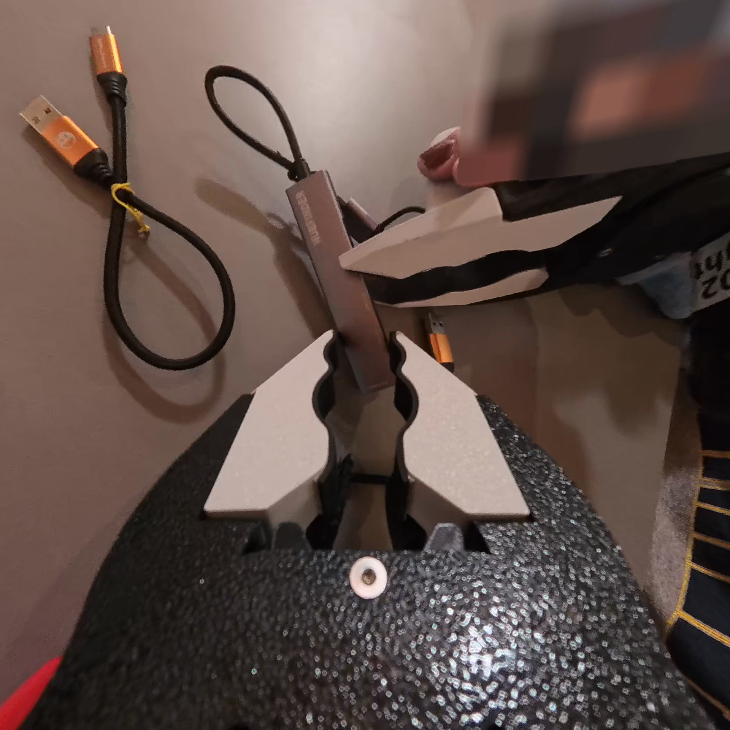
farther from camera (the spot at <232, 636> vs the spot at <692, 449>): the spot at <692, 449>
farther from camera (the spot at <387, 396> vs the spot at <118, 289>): the spot at <387, 396>
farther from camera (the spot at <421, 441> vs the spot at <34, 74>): the spot at <34, 74>
